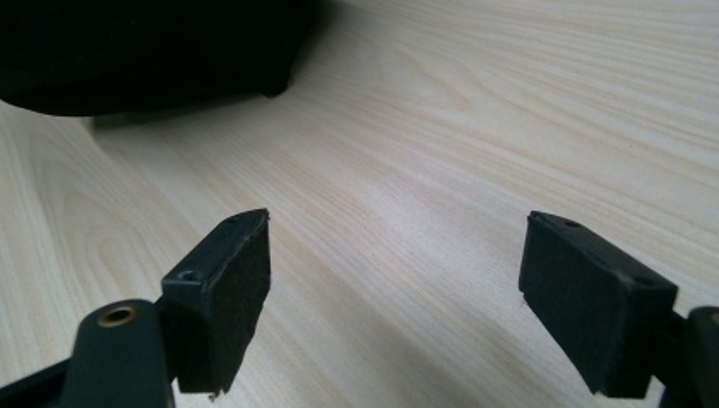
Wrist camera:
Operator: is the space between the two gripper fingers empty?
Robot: yes, there's nothing between the fingers except the bare surface below.
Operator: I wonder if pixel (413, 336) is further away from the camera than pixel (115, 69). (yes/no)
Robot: No
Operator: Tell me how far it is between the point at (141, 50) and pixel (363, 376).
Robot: 16.5 centimetres
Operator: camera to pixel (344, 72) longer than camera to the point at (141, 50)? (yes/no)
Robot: Yes
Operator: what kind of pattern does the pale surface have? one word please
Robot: woodgrain
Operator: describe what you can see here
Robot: two dark gripper fingers reach in from the lower left and lower right, held open over a pale surface with streaky wood grain. a black object, partly cut off, sits in the upper left corner. the rest of the surface is clear.
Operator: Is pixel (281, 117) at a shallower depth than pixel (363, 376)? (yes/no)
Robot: No
